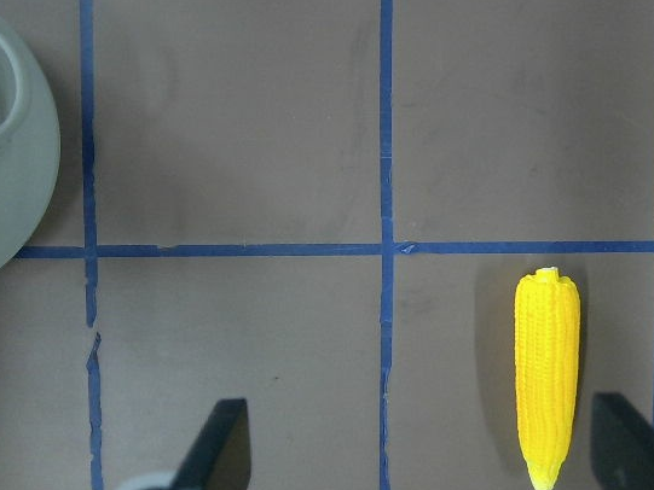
Prompt: How far to go forward till I'm level with the corn at (545,296) (centimetres)?
Response: about 27.2 cm

Prompt: What is the lateral distance, with direction, from the gripper tips to the corn at (545,296) (centimetres)?
Response: 11.8 cm right

